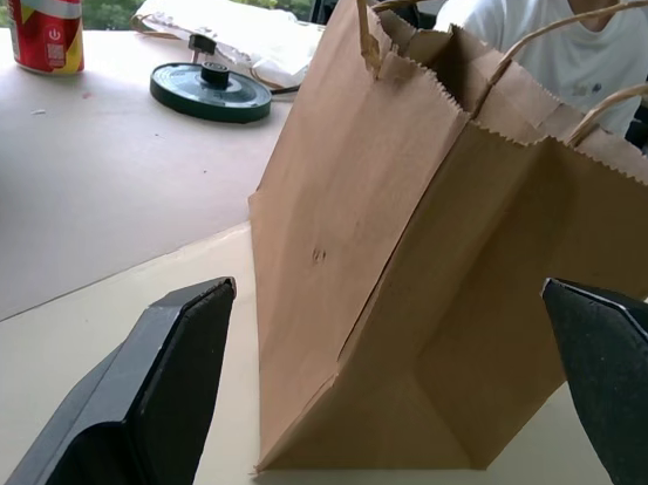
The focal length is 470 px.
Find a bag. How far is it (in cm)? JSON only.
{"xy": [448, 257], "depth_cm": 12.5}
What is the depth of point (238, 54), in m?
0.536
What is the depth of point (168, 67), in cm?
47.2
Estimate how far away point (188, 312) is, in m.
0.077
